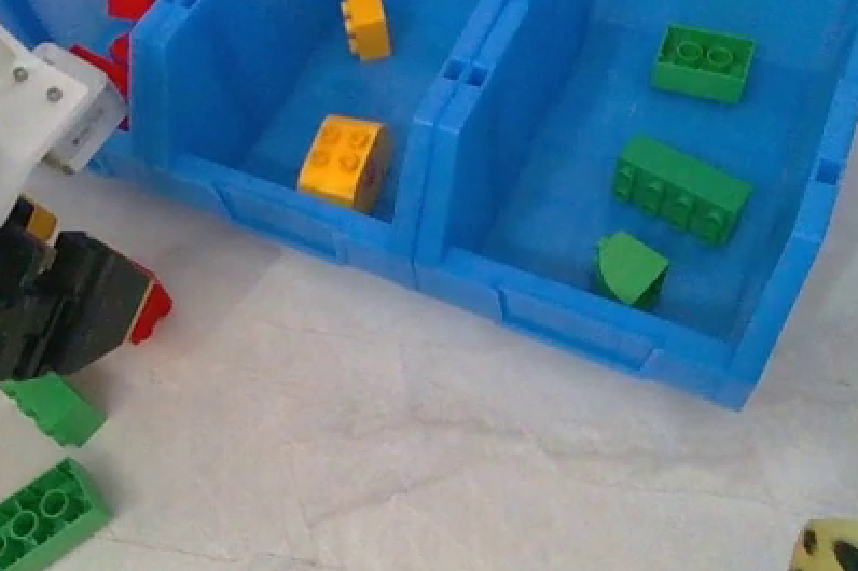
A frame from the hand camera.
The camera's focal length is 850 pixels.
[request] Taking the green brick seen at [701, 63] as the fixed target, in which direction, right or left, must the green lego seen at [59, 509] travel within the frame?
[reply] right
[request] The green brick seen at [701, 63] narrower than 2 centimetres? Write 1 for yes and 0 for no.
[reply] 0
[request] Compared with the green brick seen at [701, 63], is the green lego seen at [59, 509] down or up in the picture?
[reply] down
